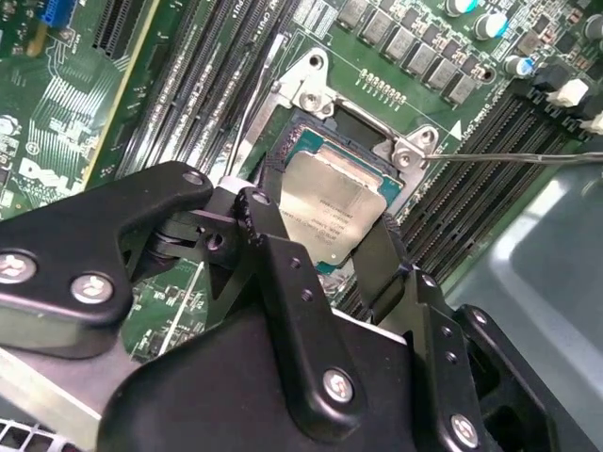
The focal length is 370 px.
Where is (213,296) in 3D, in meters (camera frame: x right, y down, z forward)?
(-0.025, 0.021, 0.106)

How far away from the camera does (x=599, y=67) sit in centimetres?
15.2

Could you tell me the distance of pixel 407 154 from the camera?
0.515ft

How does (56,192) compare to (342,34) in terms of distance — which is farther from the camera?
(56,192)

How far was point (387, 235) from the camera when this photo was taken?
0.472 feet

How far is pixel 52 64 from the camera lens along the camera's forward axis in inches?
5.55

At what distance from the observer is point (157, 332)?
0.20m

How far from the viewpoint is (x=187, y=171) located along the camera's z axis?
0.361 ft

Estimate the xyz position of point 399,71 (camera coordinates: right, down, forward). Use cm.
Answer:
(4.0, -6.1, 14.8)

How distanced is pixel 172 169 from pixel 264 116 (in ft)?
0.19

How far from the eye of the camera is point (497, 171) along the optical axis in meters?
0.17

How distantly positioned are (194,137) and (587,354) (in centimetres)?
16.7

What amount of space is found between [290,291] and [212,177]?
96 millimetres

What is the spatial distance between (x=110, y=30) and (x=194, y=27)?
29 mm

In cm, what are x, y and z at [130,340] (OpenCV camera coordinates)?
(-9.2, 6.4, 20.2)

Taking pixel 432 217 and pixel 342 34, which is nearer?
pixel 342 34

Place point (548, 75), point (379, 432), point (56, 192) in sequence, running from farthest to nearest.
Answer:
point (56, 192) > point (548, 75) > point (379, 432)

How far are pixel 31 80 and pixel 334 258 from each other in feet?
0.46

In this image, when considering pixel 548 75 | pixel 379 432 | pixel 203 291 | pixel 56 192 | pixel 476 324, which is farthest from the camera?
pixel 203 291

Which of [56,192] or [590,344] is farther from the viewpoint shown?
[56,192]

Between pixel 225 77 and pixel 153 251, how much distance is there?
7.9cm

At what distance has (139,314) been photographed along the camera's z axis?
194 mm

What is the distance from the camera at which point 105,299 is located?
0.06m
